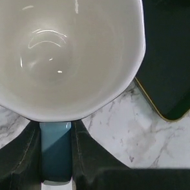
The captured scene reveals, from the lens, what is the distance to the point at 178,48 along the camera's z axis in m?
0.402

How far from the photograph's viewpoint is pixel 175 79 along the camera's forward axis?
398 millimetres

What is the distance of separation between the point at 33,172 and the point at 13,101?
4.2 cm

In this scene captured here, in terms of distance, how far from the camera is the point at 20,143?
9.8 centimetres

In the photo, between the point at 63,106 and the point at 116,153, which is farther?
the point at 116,153

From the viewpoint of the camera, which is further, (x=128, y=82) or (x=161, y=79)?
(x=161, y=79)

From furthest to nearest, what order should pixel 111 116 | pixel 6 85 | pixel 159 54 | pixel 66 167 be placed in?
pixel 159 54 > pixel 111 116 > pixel 6 85 > pixel 66 167

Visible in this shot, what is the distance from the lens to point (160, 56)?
0.387m

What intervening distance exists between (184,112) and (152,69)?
0.254 ft

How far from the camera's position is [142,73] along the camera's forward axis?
14.67 inches

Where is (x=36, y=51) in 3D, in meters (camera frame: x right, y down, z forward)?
(-0.029, -0.022, 0.125)

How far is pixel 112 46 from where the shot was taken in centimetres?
12.3

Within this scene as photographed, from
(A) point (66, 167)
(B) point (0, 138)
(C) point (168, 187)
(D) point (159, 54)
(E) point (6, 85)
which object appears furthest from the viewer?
(D) point (159, 54)

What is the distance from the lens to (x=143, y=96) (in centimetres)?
37.7

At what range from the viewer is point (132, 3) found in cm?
11.2

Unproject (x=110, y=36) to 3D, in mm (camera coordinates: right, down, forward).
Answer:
(7, -28, 123)

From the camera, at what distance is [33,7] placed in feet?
0.396

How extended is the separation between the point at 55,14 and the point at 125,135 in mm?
266

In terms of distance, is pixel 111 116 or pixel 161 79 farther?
pixel 161 79

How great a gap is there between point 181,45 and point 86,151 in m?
0.354

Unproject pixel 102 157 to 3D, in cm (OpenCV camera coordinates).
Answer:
(0.2, 2.1, 8.7)

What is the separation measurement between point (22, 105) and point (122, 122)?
10.59 inches

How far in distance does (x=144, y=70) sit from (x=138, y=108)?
2.20 inches
